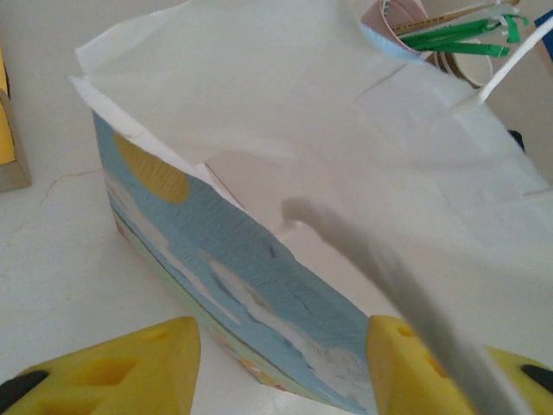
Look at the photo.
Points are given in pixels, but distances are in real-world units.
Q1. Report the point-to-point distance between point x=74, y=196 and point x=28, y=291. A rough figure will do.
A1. 0.09 meters

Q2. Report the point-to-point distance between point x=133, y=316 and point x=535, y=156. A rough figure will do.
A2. 0.74 meters

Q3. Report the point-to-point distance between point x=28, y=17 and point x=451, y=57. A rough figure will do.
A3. 0.50 meters

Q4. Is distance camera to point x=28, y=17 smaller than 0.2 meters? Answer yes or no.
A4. No

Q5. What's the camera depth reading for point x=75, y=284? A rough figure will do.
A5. 0.29 meters

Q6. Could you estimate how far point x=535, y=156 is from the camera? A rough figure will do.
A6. 0.65 meters

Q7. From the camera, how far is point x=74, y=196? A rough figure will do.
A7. 0.31 meters

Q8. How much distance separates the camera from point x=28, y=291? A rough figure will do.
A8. 0.28 meters

